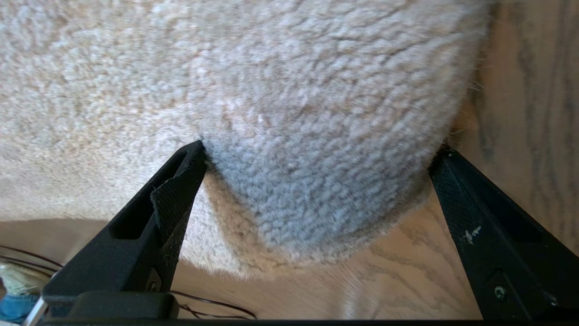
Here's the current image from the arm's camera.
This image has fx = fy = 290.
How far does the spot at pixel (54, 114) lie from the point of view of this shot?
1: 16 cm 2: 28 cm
1
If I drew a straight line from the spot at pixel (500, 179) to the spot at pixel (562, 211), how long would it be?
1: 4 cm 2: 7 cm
1
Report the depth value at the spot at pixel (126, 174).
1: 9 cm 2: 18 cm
2
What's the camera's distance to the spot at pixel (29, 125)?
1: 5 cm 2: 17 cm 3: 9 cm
2
